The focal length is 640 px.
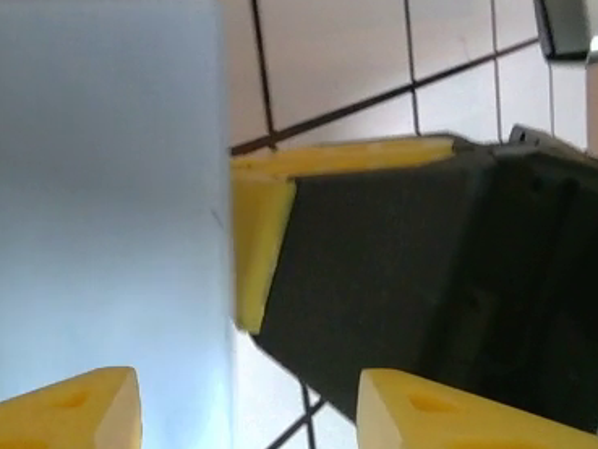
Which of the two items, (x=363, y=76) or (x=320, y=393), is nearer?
(x=320, y=393)

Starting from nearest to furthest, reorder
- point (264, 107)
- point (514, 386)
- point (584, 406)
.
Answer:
point (584, 406) < point (514, 386) < point (264, 107)

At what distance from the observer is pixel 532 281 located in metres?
0.127

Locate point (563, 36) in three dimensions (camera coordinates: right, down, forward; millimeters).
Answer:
(55, -40, 136)

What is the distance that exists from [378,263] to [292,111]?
0.097m

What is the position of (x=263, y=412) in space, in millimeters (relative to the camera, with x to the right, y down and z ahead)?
(-12, 60, 212)

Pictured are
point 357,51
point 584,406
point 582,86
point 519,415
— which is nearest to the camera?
point 519,415

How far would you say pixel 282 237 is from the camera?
0.128 meters

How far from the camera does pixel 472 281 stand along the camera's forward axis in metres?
0.125

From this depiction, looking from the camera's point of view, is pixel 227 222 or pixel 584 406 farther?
pixel 227 222

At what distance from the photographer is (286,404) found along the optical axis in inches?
8.74

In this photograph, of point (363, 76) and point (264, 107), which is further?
point (363, 76)

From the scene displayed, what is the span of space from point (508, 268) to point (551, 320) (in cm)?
1.3

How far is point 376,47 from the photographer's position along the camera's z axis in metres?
0.249

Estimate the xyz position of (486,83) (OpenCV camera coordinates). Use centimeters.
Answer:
(9.9, -7.5, 34.4)

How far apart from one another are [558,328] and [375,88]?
14.6cm

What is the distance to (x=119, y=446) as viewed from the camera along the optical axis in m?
0.084

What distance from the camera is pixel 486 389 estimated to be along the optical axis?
0.131m

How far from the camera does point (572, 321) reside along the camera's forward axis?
0.402ft

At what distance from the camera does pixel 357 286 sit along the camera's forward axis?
127 mm

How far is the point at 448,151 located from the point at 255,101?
7.4 centimetres

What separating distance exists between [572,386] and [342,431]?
15.1 cm
